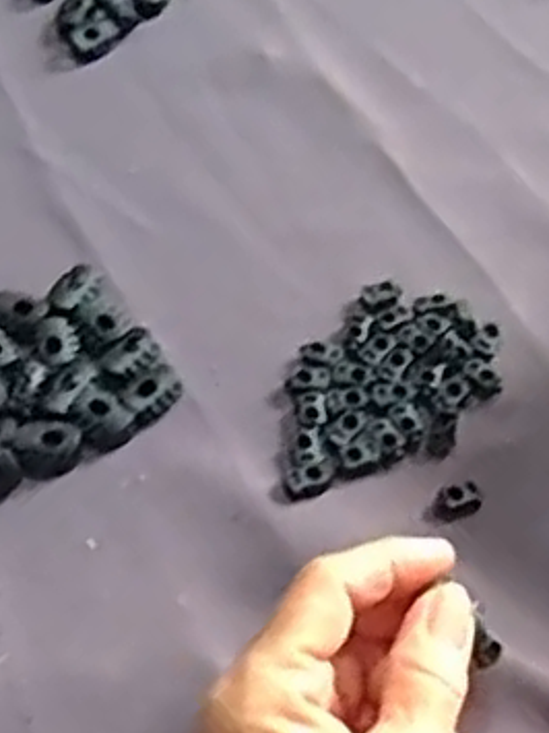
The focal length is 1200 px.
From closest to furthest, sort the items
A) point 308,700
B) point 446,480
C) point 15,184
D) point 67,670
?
1. point 308,700
2. point 67,670
3. point 446,480
4. point 15,184

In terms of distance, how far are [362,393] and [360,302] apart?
0.140 feet

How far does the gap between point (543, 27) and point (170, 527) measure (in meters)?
0.311

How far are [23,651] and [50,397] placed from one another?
9.1cm

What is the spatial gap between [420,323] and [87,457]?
0.422 ft

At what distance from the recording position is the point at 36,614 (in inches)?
15.12

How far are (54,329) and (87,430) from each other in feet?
0.151

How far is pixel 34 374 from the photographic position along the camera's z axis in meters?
0.431

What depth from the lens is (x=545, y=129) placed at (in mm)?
517

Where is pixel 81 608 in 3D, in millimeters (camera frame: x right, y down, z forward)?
(-59, 74, 385)

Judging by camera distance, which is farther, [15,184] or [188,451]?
[15,184]

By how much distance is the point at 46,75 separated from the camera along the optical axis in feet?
1.766

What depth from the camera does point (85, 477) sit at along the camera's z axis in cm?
41.8

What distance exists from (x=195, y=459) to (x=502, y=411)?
0.358ft

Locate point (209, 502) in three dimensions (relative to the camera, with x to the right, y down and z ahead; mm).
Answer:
(-21, 45, 408)

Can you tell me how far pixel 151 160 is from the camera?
508 millimetres

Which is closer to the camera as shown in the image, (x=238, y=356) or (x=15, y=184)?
(x=238, y=356)

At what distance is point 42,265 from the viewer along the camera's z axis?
1.539ft

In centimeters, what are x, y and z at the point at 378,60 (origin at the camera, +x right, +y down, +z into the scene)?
(4.7, -14.0, 53.9)

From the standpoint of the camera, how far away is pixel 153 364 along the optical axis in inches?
17.12

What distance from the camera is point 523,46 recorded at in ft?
1.802

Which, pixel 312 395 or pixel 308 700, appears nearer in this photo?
pixel 308 700

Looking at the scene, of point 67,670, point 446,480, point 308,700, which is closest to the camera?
point 308,700
